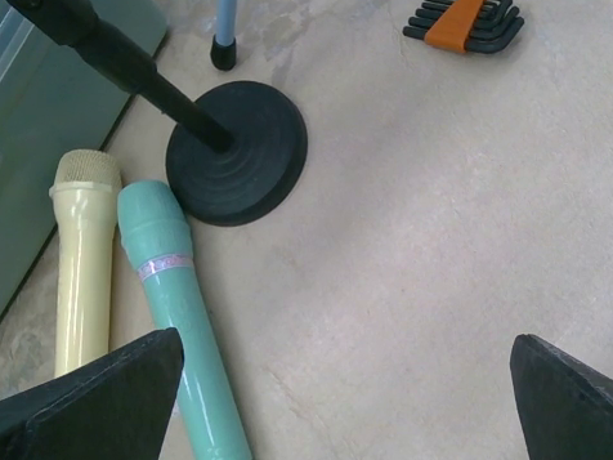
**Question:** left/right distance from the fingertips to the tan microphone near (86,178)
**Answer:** left: 19.6 cm

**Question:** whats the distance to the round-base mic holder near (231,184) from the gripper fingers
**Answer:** 26.4 cm

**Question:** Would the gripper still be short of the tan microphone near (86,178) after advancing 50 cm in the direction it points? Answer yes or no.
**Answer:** no

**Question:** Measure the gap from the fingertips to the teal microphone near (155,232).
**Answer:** 26.2 cm

